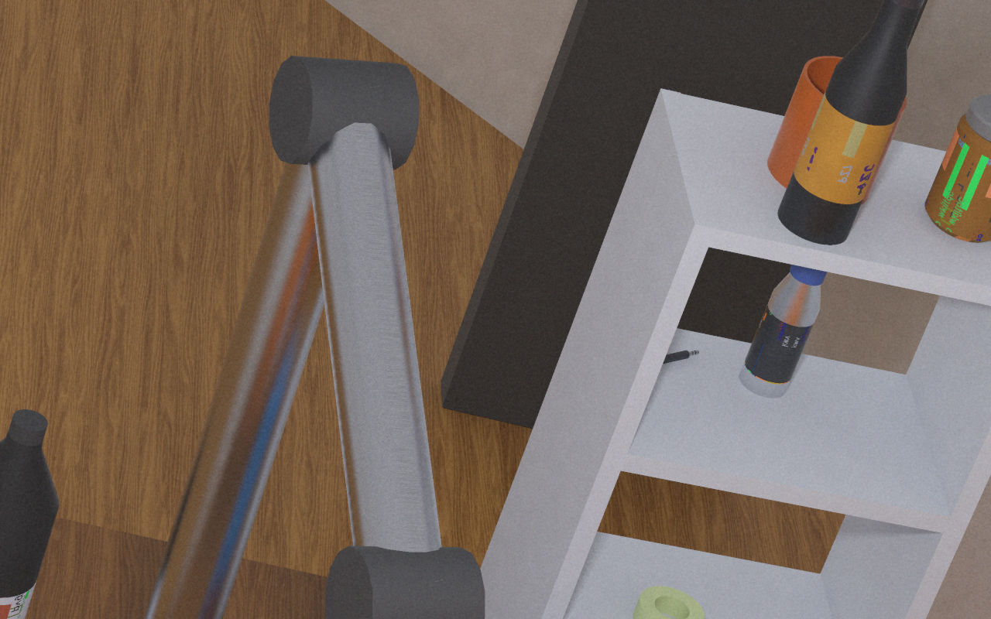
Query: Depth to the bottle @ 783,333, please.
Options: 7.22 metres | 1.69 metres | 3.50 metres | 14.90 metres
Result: 3.50 metres
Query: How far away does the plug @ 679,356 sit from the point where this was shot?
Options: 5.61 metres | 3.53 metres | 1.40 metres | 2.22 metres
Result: 3.53 metres
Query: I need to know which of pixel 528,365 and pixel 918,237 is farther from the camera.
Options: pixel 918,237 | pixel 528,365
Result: pixel 528,365
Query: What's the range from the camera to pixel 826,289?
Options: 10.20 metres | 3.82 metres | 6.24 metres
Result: 6.24 metres
